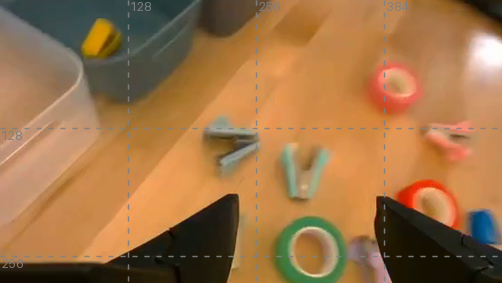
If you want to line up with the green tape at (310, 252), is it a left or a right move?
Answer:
right
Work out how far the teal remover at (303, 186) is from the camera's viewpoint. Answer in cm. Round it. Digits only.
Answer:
29
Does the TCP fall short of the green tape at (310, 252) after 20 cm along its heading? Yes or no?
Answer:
no
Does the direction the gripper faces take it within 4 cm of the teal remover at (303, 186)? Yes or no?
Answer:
no
